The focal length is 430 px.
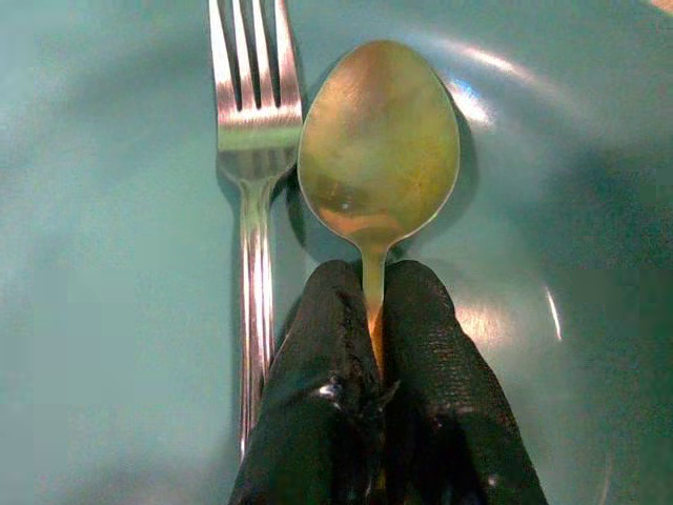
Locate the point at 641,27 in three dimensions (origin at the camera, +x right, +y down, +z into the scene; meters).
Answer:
(0.069, -0.050, 0.097)

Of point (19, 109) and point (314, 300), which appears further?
point (19, 109)

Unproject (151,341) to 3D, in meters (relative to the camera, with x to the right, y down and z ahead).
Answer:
(-0.043, 0.021, 0.099)

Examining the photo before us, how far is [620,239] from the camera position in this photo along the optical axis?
9.6cm

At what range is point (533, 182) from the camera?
10.6cm

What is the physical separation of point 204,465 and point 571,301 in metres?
0.089

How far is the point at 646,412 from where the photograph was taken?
85 millimetres

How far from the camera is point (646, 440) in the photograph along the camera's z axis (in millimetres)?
84

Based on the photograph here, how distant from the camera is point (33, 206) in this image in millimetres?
101

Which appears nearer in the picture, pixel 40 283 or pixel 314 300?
pixel 314 300

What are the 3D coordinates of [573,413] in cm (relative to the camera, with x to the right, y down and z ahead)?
(5.1, 3.5, 9.1)

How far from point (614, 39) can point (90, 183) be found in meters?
0.129

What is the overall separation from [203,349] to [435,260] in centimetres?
5.9

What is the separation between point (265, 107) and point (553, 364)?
92 mm

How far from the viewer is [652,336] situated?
0.088m

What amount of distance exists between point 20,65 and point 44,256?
0.147ft

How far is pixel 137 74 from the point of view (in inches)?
4.19

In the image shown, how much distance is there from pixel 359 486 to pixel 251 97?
0.090 meters

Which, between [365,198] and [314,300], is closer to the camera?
[314,300]

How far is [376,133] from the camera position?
10.4 centimetres

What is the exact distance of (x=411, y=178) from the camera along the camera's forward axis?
0.103m
